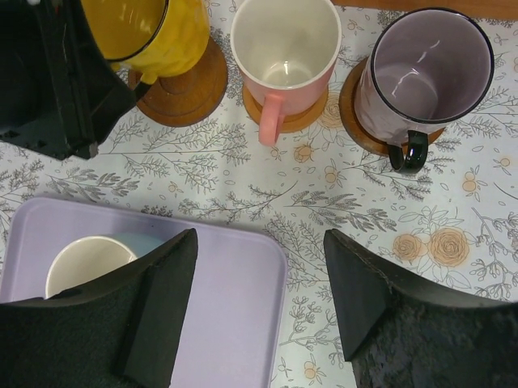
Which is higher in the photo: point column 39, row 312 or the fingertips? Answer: In the photo, the fingertips appear higher than point column 39, row 312.
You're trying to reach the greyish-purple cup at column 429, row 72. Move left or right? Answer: Right, judging by the image.
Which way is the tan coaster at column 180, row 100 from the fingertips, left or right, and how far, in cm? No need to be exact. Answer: For the tan coaster at column 180, row 100: 9 cm to the left.
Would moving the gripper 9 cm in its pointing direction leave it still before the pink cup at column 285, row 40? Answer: yes
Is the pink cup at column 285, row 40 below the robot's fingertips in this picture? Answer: No.
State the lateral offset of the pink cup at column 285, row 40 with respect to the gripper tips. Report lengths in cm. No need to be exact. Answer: That's 2 cm to the right.
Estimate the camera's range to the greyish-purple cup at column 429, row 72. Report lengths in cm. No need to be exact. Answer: About 30 cm from the camera.
